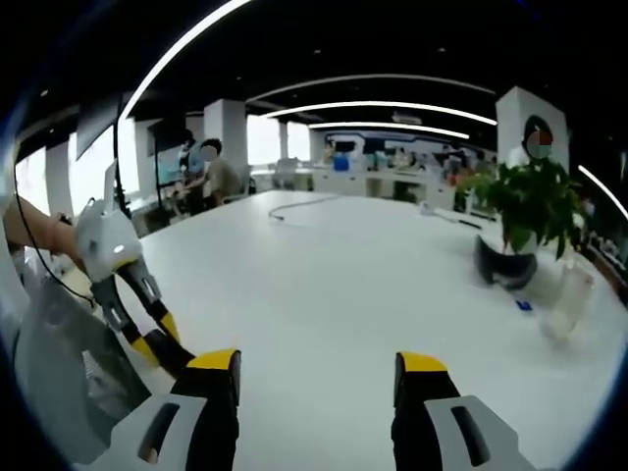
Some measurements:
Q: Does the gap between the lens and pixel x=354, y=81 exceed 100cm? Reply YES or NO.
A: YES
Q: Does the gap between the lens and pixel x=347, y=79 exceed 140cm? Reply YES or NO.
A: YES
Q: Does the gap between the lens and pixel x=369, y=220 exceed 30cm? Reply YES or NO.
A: YES
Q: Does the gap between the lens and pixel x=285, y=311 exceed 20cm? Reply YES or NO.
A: YES
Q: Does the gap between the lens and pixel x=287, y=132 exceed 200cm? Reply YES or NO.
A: YES
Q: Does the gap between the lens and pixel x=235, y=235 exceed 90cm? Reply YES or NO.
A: NO
